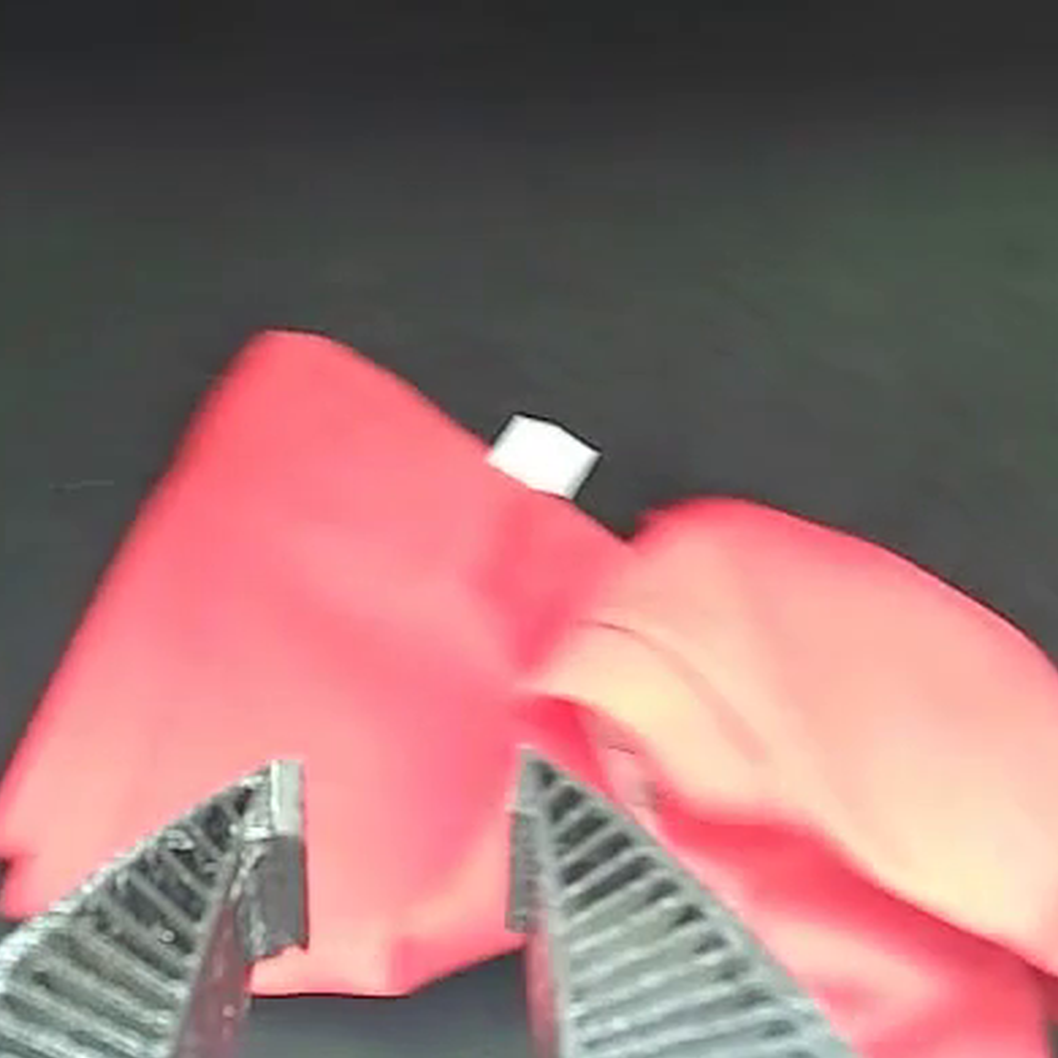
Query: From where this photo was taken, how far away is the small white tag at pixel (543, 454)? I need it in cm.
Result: 34.0 centimetres
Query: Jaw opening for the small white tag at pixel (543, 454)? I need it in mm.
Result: 18 millimetres
